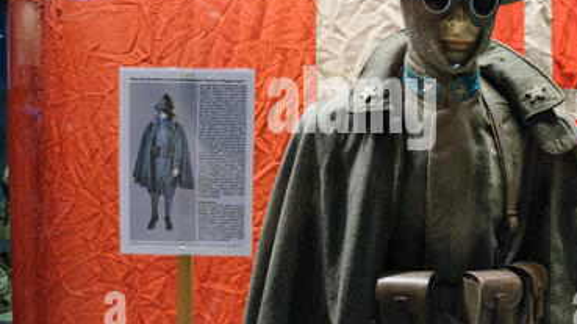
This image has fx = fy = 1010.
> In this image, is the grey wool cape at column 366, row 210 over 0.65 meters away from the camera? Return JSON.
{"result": true}
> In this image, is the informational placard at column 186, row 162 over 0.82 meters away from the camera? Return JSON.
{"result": true}
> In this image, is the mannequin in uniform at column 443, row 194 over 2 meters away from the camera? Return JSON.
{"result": false}
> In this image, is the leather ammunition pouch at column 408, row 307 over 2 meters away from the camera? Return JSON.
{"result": false}
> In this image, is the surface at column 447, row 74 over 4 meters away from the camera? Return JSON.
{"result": false}
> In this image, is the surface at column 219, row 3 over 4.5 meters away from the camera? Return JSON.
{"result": false}
